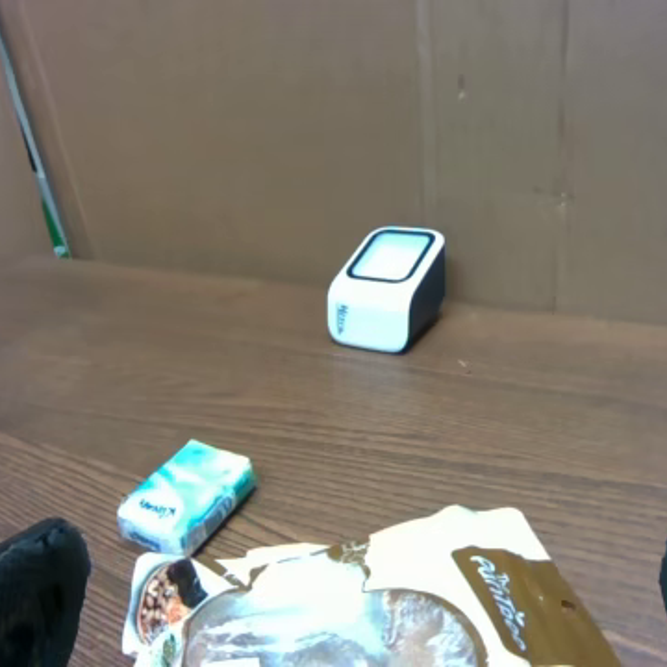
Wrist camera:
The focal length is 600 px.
Input: How far does the hand have to reach forward to get level with the pale green packet? Report lengths in m. A rough figure will do. Answer in a sentence.
Output: To be level with the pale green packet, the gripper must still advance 0.21 metres.
Input: How far sideways must you move the gripper to be aligned with the pale green packet? Report lengths in m. A rough figure will do. Answer in a sentence.
Output: Relative to the jaws, the side-to-side position of the pale green packet is 0.12 metres left.
